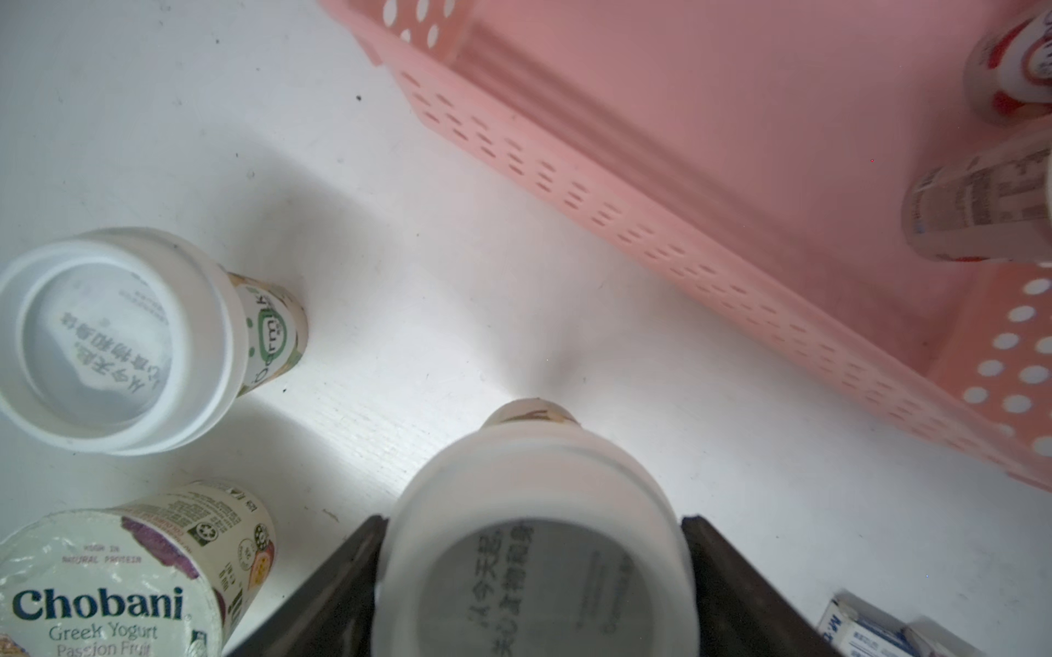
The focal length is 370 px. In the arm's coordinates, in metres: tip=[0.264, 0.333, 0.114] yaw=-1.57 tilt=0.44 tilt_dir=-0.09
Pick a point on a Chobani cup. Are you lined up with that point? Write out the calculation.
Chobani cup: pixel (140, 578)
Spot straight below the gripper: (528, 537)
Error right in the picture ≈ -0.147 m
Error up in the picture ≈ -0.043 m
Picture right, in the arm's axes = (cos(yaw), sin(yaw)) = (cos(-1.57), sin(-1.57)) = (0.001, -1.000)
Picture up, in the arm's axes = (-sin(yaw), cos(yaw)) = (1.000, 0.001)
Move = error right × picture right + error up × picture up = -0.147 × (0.001, -1.000) + (-0.043) × (1.000, 0.001) = (-0.043, 0.147) m
Target = tip + move = (0.264, 0.333) + (-0.043, 0.147) = (0.221, 0.480) m
Distance to move = √((-0.043)² + 0.147²) = 0.153 m
Lined up (within 0.02 m)? 0.153 ≥ 0.02, so no
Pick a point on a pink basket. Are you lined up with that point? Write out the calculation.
Pink basket: pixel (655, 113)
Spot straight below the gripper: (528, 537)
Error right in the picture ≈ 0.070 m
Error up in the picture ≈ 0.154 m
Picture right, in the arm's axes = (cos(yaw), sin(yaw)) = (cos(-1.57), sin(-1.57)) = (0.001, -1.000)
Picture up, in the arm's axes = (-sin(yaw), cos(yaw)) = (1.000, 0.001)
Move = error right × picture right + error up × picture up = 0.070 × (0.001, -1.000) + 0.154 × (1.000, 0.001) = (0.154, -0.070) m
Target = tip + move = (0.264, 0.333) + (0.154, -0.070) = (0.418, 0.263) m
Distance to move = √(0.154² + (-0.070)²) = 0.169 m
Lined up (within 0.02 m)? 0.169 ≥ 0.02, so no
